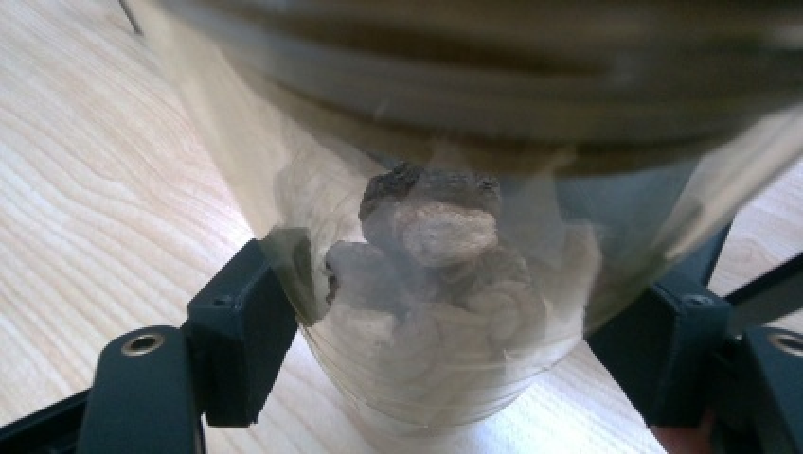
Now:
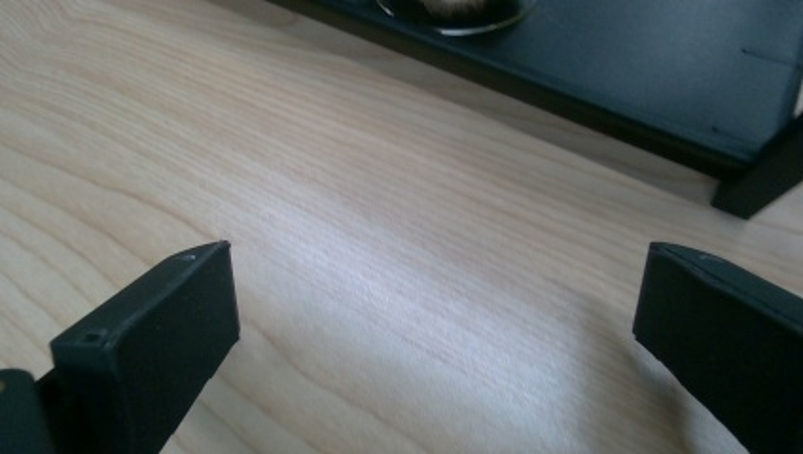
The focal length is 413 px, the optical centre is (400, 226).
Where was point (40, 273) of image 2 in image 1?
hidden
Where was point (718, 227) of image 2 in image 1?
hidden
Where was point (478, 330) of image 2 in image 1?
[484, 428]
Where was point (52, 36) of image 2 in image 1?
[191, 159]
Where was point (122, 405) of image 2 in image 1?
on the gripper
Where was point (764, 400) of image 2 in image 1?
on the gripper
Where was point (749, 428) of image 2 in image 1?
on the gripper
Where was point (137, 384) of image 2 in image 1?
on the gripper
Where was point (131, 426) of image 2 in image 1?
on the gripper
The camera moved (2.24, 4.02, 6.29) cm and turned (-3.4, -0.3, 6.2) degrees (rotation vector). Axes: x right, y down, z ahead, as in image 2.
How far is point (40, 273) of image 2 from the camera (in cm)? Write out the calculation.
In image 1: hidden, so can't triangulate
Estimated depth ≈ 11.7 cm
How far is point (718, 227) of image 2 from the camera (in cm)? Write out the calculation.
In image 1: hidden, so can't triangulate
Estimated depth ≈ 11.6 cm
